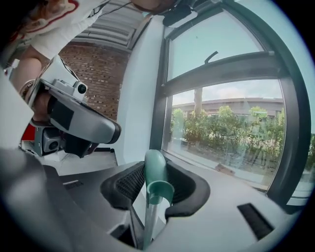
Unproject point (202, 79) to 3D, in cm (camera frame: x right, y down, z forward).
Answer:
(29.8, -28.2, 38.9)

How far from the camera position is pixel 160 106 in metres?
0.718

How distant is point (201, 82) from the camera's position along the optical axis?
0.412m

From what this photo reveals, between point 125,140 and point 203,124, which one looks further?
point 125,140

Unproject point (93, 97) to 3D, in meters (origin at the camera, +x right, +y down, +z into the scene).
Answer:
(-1.288, -0.529, 1.209)

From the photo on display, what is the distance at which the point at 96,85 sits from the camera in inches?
47.37

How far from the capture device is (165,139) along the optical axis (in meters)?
0.759

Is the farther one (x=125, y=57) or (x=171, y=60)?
(x=125, y=57)

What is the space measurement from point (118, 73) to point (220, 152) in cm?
213.7

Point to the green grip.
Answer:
(154, 172)

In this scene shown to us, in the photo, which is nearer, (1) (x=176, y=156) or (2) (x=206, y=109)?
(2) (x=206, y=109)

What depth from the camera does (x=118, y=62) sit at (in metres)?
1.374

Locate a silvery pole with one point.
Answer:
(149, 218)

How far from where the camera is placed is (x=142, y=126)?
0.665 metres

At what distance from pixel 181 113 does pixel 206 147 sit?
331 millimetres

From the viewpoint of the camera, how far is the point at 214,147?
38.2 cm

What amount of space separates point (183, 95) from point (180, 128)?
29.4 cm

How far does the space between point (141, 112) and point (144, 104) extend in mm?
83

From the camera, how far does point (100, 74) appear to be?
1220mm
